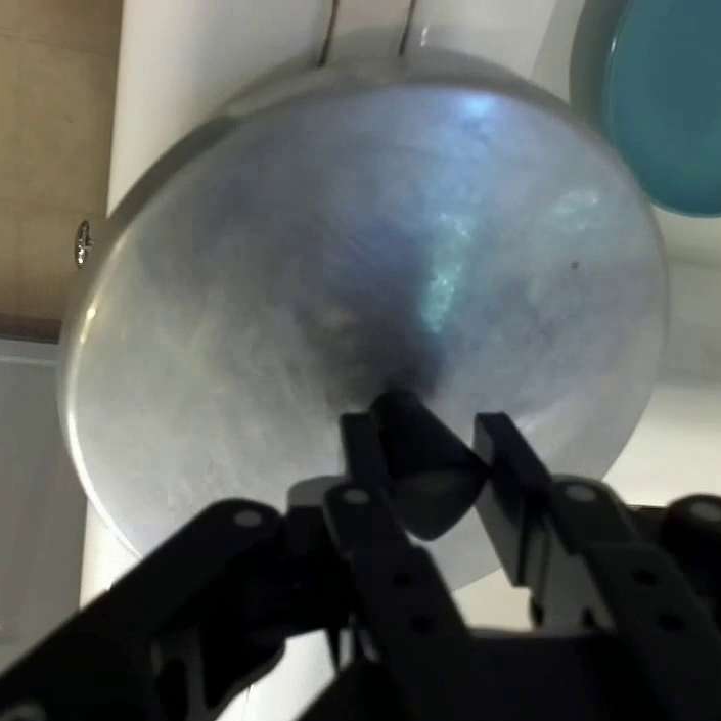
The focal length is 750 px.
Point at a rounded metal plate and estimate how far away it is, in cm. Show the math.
Position in the image: (388, 236)
Edges: (63, 339), (659, 238)
Span in pixels = √((659 − 63)² + (339 − 238)²) = 604 px
Actual span ≈ 13.2 cm
Distance = focal length × actual span ÷ span in pixels = 750 × 13.2 ÷ 604 = 16.4 cm
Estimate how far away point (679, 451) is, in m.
0.273
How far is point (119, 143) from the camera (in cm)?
17.7
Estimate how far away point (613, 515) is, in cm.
12.1
